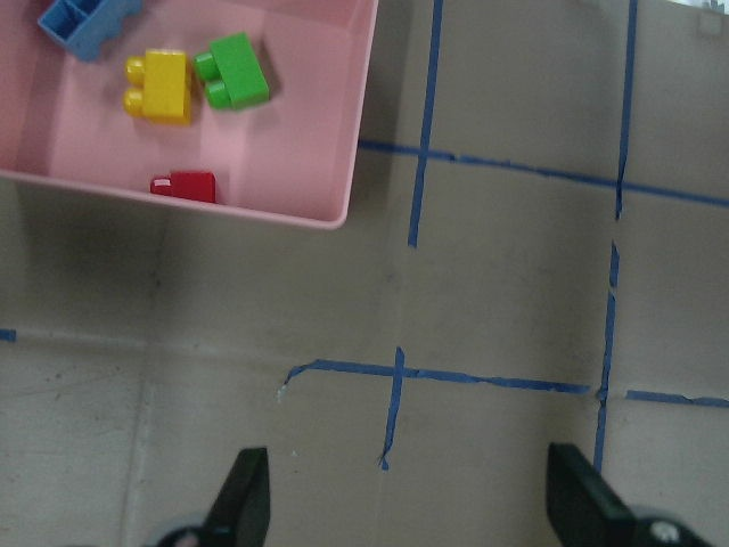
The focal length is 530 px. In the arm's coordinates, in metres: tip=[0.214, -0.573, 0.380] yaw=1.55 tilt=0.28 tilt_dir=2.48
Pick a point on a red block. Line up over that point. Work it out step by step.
Red block: at (188, 185)
Spot straight below the gripper: (317, 371)
Gap right in the image ~ -0.125 m
Gap up in the image ~ 0.183 m
Image right, in the arm's axes = (cos(yaw), sin(yaw)) = (cos(1.55), sin(1.55)) = (0.021, 1.000)
Image up, in the arm's axes = (-sin(yaw), cos(yaw)) = (-1.000, 0.021)
Move = gap right * image right + gap up * image up = -0.125 * (0.021, 1.000) + 0.183 * (-1.000, 0.021) = (-0.186, -0.121) m
New position = tip + move = (0.214, -0.573) + (-0.186, -0.121) = (0.028, -0.694) m
Distance to move = sqrt((-0.186)**2 + (-0.121)**2) = 0.222 m
Lined up already (within 0.02 m)? 0.222 >= 0.02, so no
